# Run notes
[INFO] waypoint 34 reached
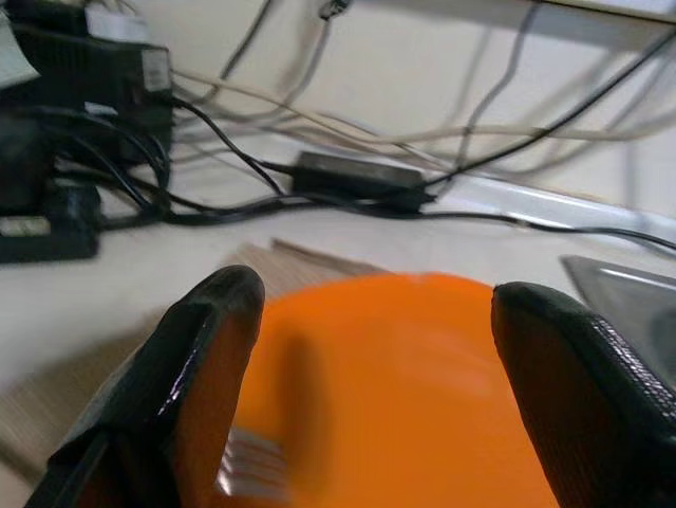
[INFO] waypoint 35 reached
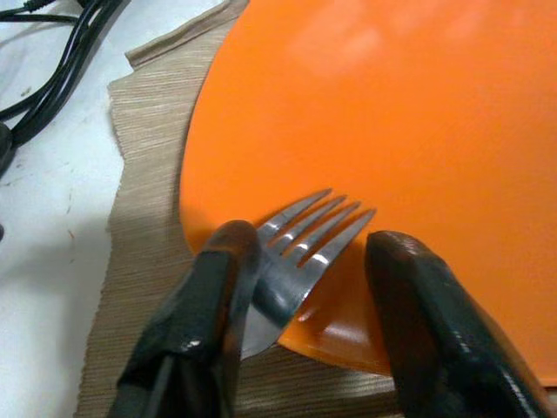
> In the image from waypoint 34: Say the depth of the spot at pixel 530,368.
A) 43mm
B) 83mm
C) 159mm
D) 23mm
B
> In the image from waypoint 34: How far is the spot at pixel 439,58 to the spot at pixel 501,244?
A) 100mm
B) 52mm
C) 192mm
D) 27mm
C
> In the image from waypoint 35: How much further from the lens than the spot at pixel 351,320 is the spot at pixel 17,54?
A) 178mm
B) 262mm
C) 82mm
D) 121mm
A
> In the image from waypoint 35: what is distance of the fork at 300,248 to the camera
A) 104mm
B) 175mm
A
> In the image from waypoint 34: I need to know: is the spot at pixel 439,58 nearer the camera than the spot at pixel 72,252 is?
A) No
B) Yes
A
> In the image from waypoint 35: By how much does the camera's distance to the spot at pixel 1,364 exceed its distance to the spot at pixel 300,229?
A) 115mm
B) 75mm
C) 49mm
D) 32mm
D
